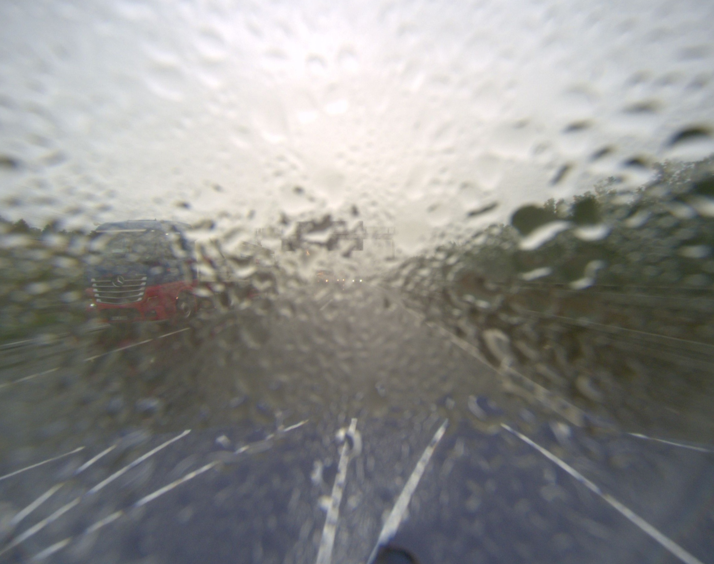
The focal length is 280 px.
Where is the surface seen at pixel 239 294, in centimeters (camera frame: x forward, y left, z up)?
(1568, 666, -70)

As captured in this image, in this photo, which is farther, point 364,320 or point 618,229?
point 618,229

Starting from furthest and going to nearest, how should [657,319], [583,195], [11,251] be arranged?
[583,195] > [11,251] > [657,319]

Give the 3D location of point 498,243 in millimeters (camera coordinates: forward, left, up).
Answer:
(60935, -30908, 8341)

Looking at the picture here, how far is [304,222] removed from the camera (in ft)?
146

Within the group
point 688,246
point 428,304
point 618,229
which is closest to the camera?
point 428,304

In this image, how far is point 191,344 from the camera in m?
7.35

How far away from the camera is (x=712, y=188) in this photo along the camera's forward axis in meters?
26.1

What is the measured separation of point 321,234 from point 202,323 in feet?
113

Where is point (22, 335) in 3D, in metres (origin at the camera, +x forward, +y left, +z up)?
(10.03, 12.14, -1.92)

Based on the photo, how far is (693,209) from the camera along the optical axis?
25529 mm

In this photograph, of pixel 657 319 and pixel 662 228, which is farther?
pixel 662 228

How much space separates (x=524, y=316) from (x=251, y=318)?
9.76 meters

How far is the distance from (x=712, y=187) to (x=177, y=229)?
43.6 m

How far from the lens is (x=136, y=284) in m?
8.81

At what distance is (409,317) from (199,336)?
279 inches

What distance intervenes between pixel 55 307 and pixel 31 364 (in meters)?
11.6

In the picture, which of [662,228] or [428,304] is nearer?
[428,304]

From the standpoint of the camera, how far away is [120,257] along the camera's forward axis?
350 inches

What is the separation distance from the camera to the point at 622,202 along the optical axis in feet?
112

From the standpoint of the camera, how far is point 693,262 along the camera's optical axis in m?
25.1

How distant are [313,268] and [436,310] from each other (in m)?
11.7

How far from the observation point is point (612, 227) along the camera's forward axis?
109 feet
